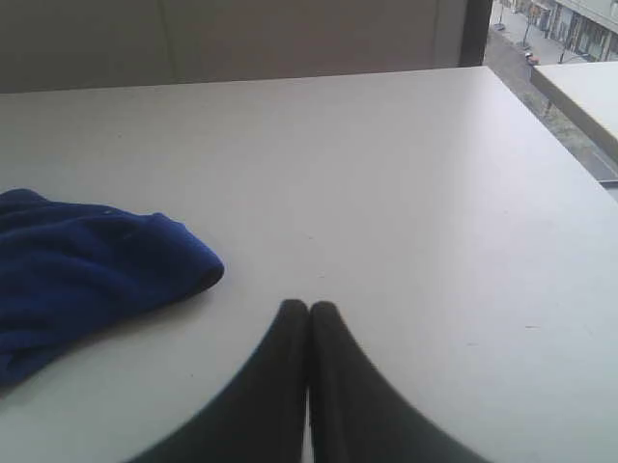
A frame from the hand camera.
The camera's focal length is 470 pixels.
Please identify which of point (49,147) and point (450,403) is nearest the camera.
point (450,403)

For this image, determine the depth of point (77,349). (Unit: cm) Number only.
32.0

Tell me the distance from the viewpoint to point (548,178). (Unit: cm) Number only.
45.8

